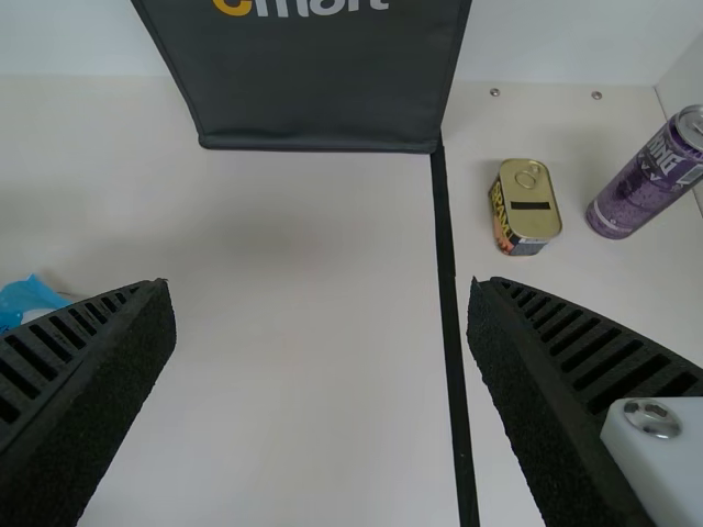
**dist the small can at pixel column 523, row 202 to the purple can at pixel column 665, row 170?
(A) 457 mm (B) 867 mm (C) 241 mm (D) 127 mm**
D

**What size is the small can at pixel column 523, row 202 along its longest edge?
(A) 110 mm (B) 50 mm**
A

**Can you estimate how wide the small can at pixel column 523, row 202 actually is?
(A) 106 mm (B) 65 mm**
B

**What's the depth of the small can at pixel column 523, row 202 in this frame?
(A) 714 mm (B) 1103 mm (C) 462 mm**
C

